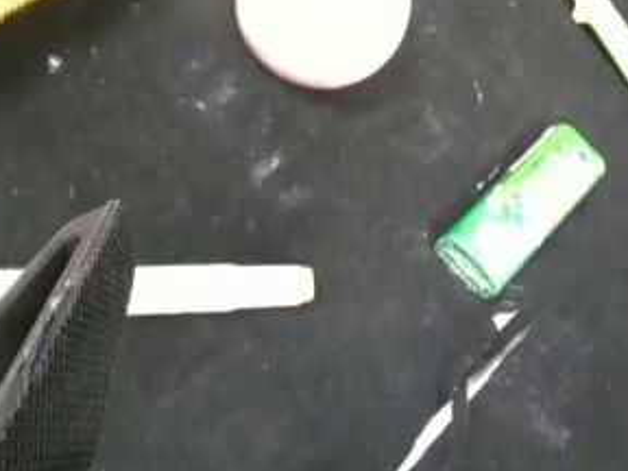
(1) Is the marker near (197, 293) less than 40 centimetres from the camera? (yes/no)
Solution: yes
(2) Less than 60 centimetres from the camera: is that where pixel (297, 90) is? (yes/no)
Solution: yes
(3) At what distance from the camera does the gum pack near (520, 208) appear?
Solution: 28.3 centimetres
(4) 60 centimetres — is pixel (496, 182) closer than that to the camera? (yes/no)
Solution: yes
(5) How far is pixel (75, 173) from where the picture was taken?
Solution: 26.1 centimetres
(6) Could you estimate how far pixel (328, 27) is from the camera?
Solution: 27.1 centimetres
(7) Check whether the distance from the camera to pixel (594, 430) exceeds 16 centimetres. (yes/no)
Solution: yes
